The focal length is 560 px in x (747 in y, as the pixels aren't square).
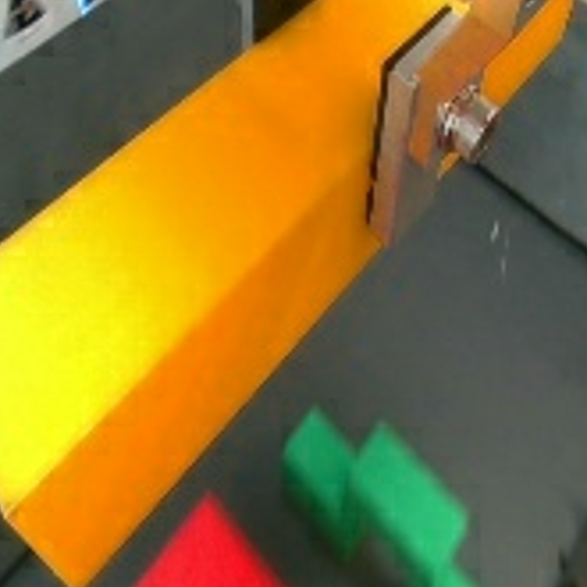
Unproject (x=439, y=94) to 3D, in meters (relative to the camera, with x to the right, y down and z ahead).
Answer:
(0.032, -0.032, 0.119)

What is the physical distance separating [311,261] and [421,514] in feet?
0.641

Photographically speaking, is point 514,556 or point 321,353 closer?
point 514,556

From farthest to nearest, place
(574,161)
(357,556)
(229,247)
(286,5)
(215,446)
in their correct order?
(574,161), (215,446), (357,556), (286,5), (229,247)

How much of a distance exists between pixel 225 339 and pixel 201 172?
0.030 metres

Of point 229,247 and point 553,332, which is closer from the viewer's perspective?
point 229,247

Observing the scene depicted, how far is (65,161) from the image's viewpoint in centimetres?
38.4

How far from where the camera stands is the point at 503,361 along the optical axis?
0.452 m

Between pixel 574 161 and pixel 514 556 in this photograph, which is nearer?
pixel 514 556

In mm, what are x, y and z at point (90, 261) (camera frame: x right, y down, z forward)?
(-42, -5, 116)

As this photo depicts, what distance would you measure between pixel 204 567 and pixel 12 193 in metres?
0.218

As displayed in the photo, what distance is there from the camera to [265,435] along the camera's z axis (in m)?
0.425

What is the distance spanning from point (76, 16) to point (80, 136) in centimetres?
19.4

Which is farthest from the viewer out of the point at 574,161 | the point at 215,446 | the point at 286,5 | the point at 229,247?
the point at 574,161

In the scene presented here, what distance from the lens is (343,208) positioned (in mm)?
137

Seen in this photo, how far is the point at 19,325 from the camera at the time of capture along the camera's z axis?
0.357ft

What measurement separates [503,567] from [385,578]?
0.081m

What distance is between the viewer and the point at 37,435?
0.099 m

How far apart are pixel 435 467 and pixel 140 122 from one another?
0.955 feet

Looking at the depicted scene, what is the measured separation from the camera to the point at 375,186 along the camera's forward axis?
0.139 m

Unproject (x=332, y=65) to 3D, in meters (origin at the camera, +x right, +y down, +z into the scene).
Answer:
(0.011, -0.046, 0.148)

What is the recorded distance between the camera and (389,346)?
1.505 feet

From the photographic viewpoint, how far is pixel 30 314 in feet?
0.360
